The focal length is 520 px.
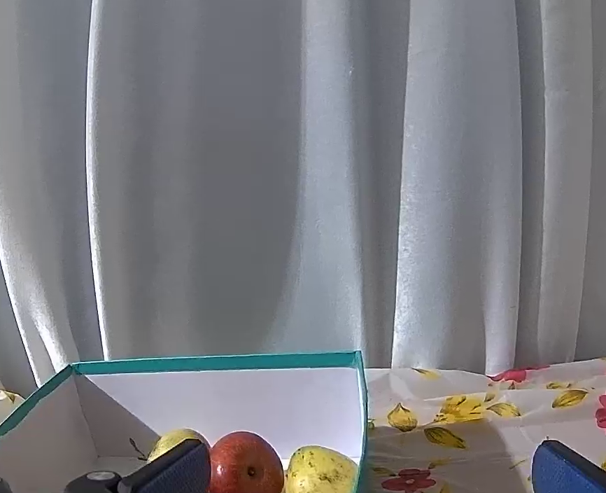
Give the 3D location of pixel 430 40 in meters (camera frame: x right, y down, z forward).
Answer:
(0.129, -0.223, 0.517)

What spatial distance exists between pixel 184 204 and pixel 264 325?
0.167 m

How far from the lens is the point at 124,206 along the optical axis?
0.535 m

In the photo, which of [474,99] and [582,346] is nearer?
[474,99]

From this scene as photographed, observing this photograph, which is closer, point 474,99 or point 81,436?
point 81,436

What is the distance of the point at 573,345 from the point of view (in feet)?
2.002

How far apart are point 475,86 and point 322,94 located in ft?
0.531

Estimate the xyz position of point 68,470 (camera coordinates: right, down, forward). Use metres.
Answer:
(-0.233, 0.205, 0.436)

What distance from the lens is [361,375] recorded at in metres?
0.394

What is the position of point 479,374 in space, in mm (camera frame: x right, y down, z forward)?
(206, 147, 574)

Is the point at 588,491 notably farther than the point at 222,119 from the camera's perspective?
No

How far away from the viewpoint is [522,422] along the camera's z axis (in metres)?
0.470

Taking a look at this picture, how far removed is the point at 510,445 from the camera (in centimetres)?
44.1

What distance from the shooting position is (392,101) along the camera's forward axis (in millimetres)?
547

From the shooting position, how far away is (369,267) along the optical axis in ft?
1.914

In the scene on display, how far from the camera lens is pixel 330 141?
1.799 feet

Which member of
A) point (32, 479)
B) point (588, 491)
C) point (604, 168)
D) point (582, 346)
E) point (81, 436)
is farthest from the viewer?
point (582, 346)

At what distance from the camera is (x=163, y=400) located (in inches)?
18.36

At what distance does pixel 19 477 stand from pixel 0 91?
1.266ft

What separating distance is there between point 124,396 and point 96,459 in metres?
0.090

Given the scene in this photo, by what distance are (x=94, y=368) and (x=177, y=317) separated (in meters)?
0.135

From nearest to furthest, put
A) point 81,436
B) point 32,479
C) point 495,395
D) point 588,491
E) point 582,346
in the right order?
point 588,491 < point 32,479 < point 81,436 < point 495,395 < point 582,346

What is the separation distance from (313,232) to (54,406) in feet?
1.070
